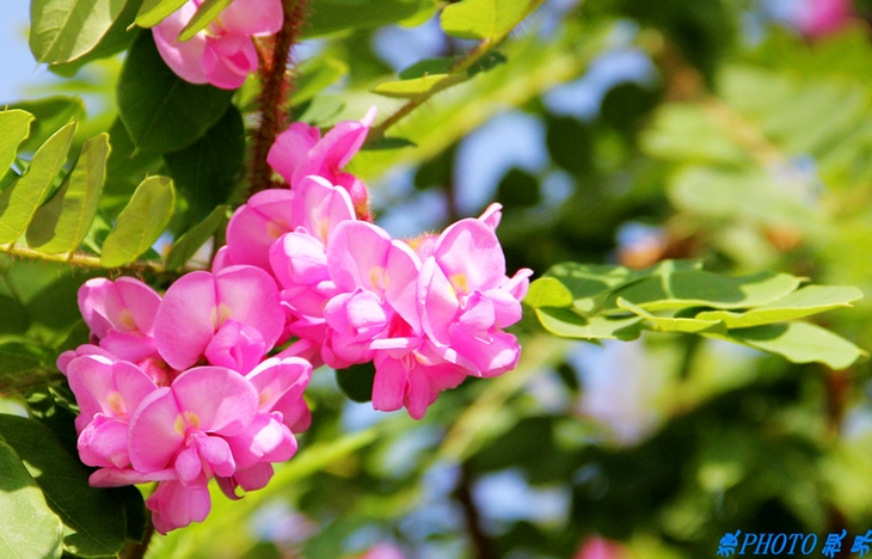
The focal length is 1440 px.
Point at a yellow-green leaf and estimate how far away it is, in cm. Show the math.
Location: (72, 203)
Edges: (44, 251), (108, 135)
Size in pixels = sqrt((108 - 44)^2 + (251 - 135)^2) = 132 px
Actual size: about 2.5 cm
Distance = focal length * actual size / size in pixels = 1440 * 2.5 / 132 = 27.3 cm
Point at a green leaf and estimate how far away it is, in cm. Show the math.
Location: (705, 292)
Edges: (609, 296), (798, 284)
Size in pixels = sqrt((798 - 609)^2 + (296 - 284)^2) = 189 px
Actual size: about 3.9 cm
Distance = focal length * actual size / size in pixels = 1440 * 3.9 / 189 = 29.7 cm
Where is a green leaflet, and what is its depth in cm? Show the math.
Location: (788, 306)
Edges: (698, 318), (861, 293)
Size in pixels = sqrt((861 - 698)^2 + (318 - 293)^2) = 165 px
Actual size: about 3.3 cm
Distance = focal length * actual size / size in pixels = 1440 * 3.3 / 165 = 28.8 cm
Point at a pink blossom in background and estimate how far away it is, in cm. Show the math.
Location: (324, 157)
Edges: (272, 145), (366, 186)
Size in pixels = sqrt((366 - 272)^2 + (186 - 145)^2) = 103 px
Actual size: about 2.0 cm
Distance = focal length * actual size / size in pixels = 1440 * 2.0 / 103 = 28.0 cm
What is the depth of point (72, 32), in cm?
27.1
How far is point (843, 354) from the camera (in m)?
0.297
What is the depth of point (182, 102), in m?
0.299
